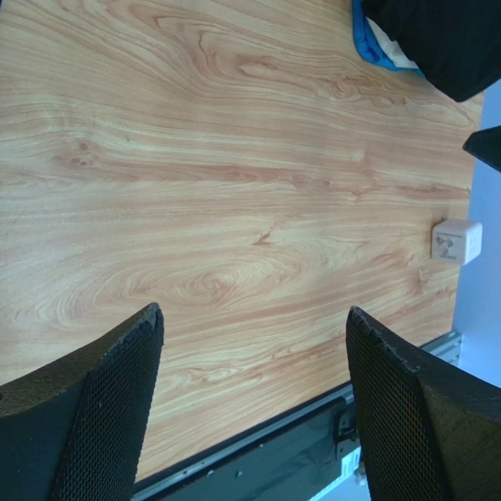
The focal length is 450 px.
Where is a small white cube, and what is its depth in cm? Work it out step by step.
Position in the image: (456, 241)
Endpoints: (431, 242), (481, 242)
Apparent size = 481 - 431 = 50 px
Actual size ≈ 7.6 cm
Distance = focal length × actual size / apparent size = 450 × 7.6 / 50 = 68.4 cm
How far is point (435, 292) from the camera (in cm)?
75.5
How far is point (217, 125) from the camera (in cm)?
38.3
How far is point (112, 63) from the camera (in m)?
0.311
